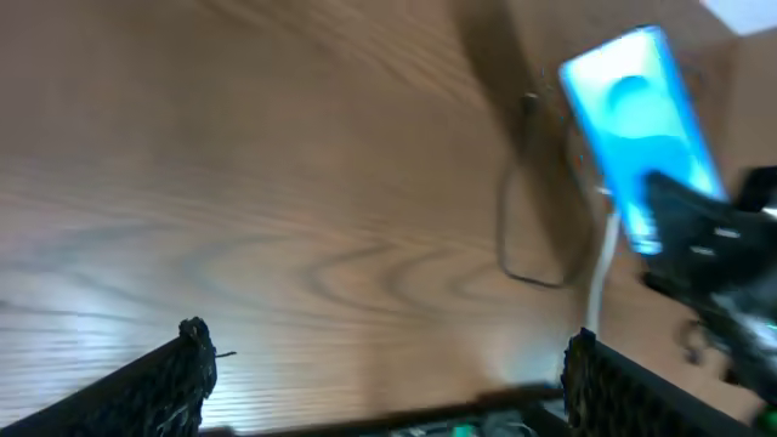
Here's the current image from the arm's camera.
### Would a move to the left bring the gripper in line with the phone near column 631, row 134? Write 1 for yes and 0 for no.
0

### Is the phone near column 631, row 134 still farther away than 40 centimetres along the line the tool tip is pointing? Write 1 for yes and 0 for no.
0

